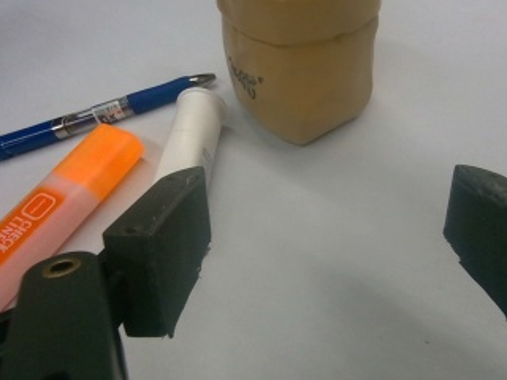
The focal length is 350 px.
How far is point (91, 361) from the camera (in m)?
0.05
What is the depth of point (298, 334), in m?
0.13
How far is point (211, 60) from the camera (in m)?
0.24
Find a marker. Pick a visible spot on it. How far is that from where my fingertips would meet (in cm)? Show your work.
Where the fingertips would meet: at (330, 210), depth ≈ 11.2 cm
Marker: at (194, 132), depth ≈ 16.5 cm
Forward = object depth - fingertip depth = 16.5 - 11.2 = 5.3 cm
Right of the fingertips ≈ -6.1 cm
Down from the fingertips ≈ -3.4 cm
Total distance = √(forward² + right² + down²) = √(5.3² + (-6.1)² + (-3.4)²) = 8.8 cm
